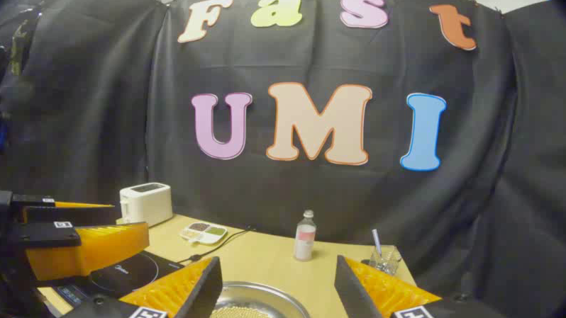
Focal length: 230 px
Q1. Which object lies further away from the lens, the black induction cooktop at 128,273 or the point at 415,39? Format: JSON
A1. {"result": "point at 415,39"}

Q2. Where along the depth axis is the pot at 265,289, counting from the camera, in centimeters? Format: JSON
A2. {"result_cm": 43.1}

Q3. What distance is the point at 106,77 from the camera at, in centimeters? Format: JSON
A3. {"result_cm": 68.3}

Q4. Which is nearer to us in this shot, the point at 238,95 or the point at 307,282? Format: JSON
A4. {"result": "point at 307,282"}

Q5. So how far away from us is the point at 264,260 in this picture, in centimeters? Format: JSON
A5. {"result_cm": 66.9}

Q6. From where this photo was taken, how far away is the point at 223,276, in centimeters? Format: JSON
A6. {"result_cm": 55.4}

